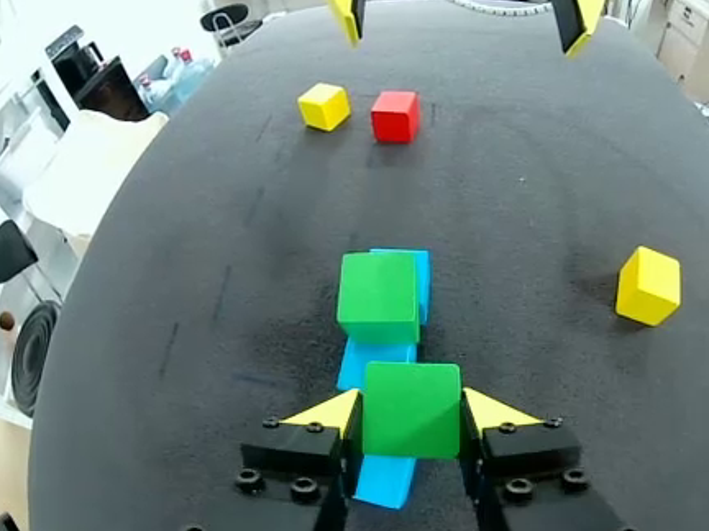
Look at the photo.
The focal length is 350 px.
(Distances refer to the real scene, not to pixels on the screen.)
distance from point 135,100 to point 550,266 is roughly 75.3 inches
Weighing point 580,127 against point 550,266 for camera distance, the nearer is point 550,266.
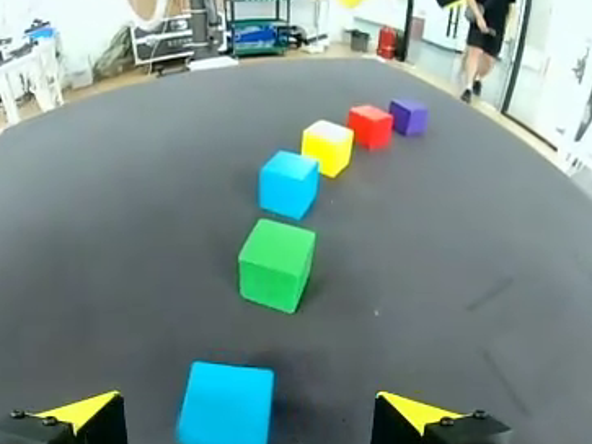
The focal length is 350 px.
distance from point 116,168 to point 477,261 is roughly 11.3 inches
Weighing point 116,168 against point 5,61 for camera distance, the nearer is point 116,168.
